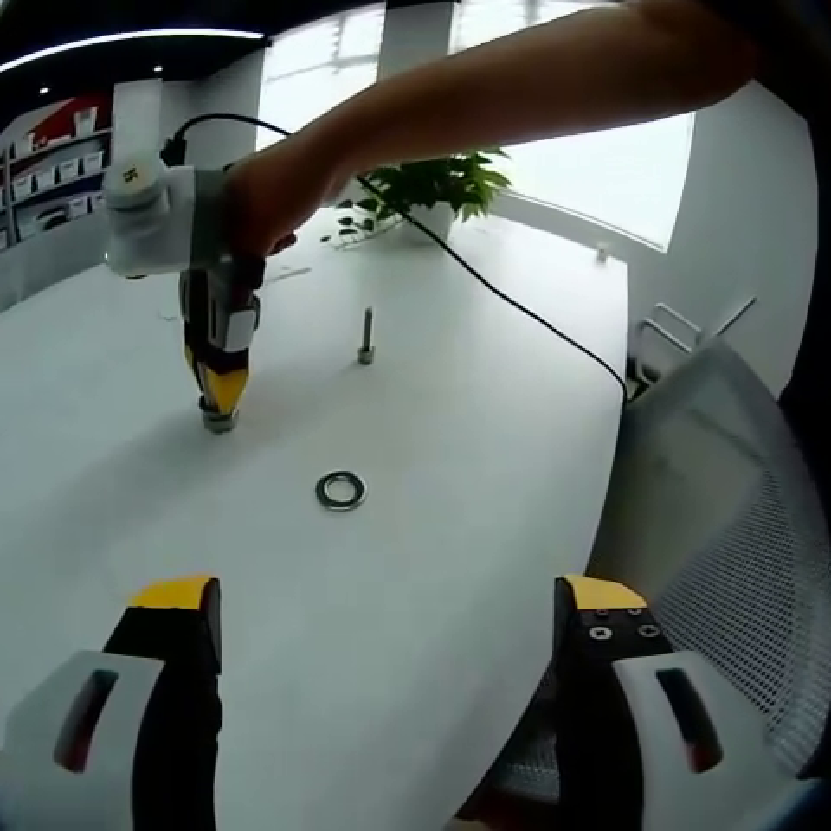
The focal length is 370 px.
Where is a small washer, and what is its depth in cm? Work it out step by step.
Position in the image: (350, 476)
Endpoints: (315, 491), (366, 491)
Apparent size = 366 − 315 = 51 px
Actual size ≈ 3.6 cm
Distance from the camera = focal length × actual size ÷ apparent size = 370 × 3.6 ÷ 51 = 26.1 cm
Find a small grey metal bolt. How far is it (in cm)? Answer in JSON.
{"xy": [366, 354], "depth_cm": 38.1}
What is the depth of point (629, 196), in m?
1.539
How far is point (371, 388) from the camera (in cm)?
35.5
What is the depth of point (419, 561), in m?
0.219
